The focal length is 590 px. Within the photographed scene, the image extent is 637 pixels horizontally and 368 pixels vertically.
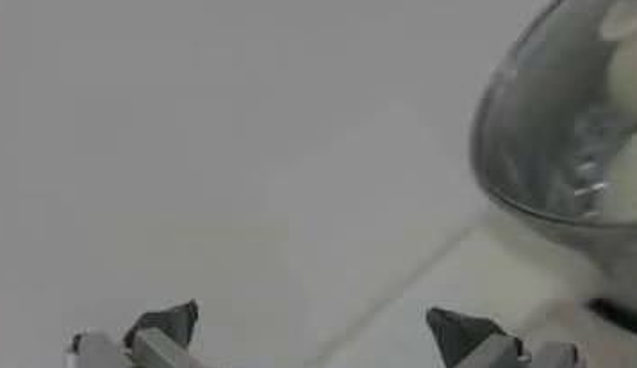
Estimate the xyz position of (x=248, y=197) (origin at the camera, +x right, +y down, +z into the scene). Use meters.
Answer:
(-0.077, 0.015, 0.645)

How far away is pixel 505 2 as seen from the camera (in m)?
0.600

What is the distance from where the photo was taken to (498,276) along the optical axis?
0.589m

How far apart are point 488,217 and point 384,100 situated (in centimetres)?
18.2

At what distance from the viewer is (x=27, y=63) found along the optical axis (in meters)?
0.572

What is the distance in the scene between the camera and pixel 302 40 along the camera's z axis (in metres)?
0.595

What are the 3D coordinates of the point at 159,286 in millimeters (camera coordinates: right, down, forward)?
(-183, 118, 669)

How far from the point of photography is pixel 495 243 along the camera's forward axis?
0.632 metres

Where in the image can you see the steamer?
(557, 209)

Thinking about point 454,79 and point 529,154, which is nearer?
point 529,154

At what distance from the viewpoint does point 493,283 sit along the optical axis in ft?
1.930

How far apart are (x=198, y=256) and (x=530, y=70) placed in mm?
419

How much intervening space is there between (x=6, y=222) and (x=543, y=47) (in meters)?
0.560

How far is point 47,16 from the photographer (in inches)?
22.00

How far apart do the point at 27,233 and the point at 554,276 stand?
542 millimetres

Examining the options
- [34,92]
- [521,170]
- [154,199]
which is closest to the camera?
[521,170]

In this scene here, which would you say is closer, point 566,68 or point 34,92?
point 566,68

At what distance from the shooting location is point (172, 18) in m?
0.573
